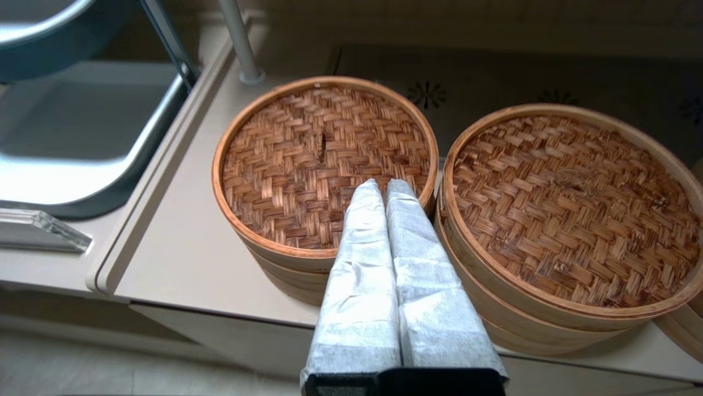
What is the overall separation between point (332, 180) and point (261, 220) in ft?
0.301

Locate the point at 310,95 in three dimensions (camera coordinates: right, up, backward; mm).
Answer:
(-59, 144, -480)

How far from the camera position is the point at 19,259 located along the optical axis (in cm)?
54.1

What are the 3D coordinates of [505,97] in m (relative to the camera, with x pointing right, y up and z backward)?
(0.273, 0.188, -0.635)

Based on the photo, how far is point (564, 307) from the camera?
30.6 cm

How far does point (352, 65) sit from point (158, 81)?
0.390 m

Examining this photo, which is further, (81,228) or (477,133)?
(81,228)

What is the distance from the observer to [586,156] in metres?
0.383

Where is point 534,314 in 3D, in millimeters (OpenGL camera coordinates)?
(172, -108, -336)

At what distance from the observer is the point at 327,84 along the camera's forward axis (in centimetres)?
47.9

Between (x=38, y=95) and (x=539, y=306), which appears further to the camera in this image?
(x=38, y=95)

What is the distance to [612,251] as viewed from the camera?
1.113 feet

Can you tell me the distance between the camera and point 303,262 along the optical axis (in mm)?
367

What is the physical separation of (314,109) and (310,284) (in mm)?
224

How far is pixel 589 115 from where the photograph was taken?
391mm

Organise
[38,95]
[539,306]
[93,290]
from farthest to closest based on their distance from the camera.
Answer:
1. [38,95]
2. [93,290]
3. [539,306]

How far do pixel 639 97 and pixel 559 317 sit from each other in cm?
50.7

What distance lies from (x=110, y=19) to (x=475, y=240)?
0.585 m

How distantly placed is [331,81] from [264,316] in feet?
1.068

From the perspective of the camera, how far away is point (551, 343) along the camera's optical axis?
37.2cm

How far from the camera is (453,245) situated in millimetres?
376

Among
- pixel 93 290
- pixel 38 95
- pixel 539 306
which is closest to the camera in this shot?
pixel 539 306

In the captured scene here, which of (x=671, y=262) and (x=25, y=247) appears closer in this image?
(x=671, y=262)
